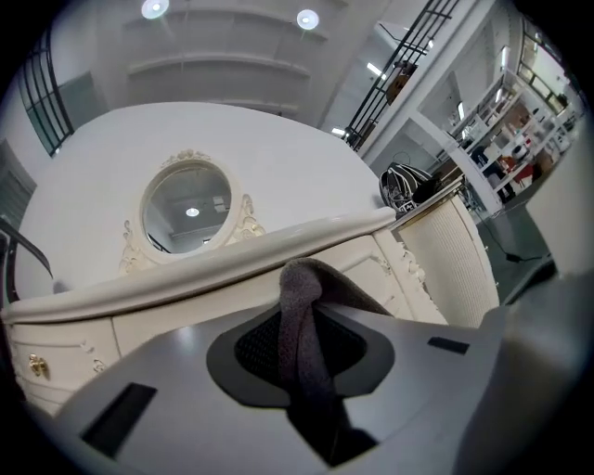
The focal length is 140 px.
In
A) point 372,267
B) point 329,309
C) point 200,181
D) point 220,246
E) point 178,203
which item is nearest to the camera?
point 329,309

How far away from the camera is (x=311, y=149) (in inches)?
43.54

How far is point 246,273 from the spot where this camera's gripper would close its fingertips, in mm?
60

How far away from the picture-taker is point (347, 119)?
3.418 meters

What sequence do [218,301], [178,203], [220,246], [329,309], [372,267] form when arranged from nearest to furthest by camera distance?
[329,309], [218,301], [372,267], [220,246], [178,203]

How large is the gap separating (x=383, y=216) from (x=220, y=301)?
0.277m

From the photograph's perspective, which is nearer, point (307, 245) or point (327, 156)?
point (307, 245)

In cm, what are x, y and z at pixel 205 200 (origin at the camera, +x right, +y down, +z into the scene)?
(-45.8, -17.0, 63.1)

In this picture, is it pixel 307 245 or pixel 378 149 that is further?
pixel 378 149

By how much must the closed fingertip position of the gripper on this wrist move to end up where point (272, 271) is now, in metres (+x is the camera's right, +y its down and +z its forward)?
(-0.032, -0.015, 0.030)

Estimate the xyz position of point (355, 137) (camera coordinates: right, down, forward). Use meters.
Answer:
(1.648, -2.649, 3.223)

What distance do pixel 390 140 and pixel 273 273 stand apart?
12.088 ft

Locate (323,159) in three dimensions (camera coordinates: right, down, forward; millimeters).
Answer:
(235, -638, 1093)

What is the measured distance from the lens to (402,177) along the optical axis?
75.4 centimetres

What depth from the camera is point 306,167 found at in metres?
0.943

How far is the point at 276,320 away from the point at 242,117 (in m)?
1.597

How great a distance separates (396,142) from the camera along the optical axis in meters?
2.467

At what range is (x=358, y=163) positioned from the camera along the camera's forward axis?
133.4 cm

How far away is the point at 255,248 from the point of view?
12.9 centimetres

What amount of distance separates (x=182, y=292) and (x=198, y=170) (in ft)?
2.808

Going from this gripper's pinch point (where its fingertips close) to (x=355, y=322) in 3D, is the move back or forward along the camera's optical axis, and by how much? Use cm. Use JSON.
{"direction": "back", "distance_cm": 4.2}

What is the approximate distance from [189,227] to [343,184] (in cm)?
102.7

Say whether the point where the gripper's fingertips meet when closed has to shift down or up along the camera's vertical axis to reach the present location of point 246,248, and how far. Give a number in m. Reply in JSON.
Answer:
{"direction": "up", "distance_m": 0.040}

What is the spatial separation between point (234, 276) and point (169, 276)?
6.1cm

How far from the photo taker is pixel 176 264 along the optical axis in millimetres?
105

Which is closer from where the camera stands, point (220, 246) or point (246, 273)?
point (246, 273)

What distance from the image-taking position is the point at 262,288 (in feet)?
0.431
